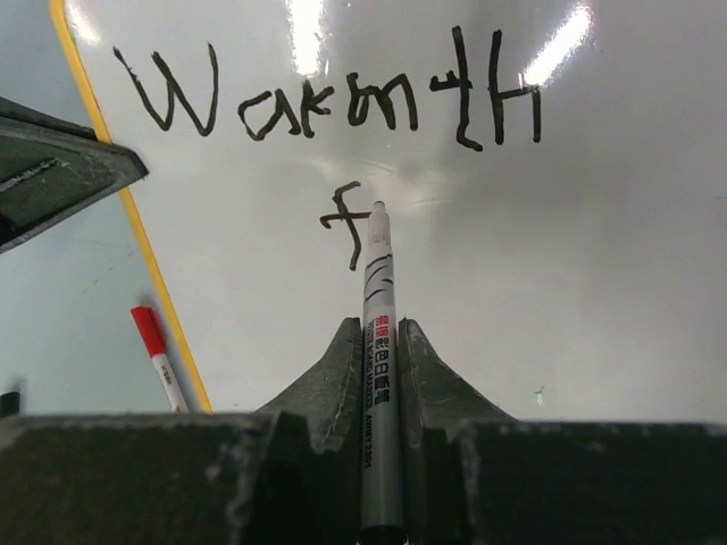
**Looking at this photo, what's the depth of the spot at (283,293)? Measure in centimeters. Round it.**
It's roughly 27cm from the lens.

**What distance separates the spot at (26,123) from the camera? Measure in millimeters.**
It's 223mm away.

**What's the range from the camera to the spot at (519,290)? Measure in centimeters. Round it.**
It's about 25cm away.

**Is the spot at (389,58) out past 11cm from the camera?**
Yep

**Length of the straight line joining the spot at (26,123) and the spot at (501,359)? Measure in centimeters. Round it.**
Looks like 26cm.

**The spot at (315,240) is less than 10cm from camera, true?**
Nope

